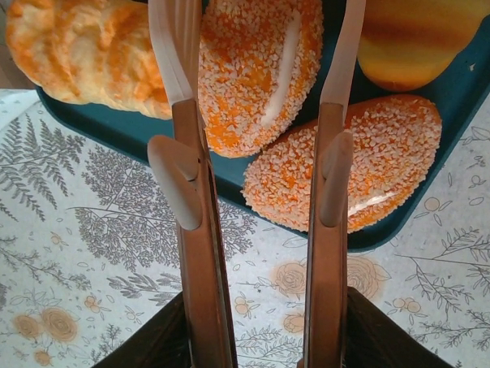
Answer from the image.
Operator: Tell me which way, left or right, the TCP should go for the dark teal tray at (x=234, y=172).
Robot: left
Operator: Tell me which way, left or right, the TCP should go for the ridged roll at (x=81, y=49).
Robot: left
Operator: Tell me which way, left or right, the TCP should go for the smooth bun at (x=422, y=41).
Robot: right
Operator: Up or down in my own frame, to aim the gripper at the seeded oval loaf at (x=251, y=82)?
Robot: up
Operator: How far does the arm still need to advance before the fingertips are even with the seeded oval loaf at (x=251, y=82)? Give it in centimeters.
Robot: 8
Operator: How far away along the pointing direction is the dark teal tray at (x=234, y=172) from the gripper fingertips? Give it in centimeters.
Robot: 13
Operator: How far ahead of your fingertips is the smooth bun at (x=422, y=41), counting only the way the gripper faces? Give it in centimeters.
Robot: 9
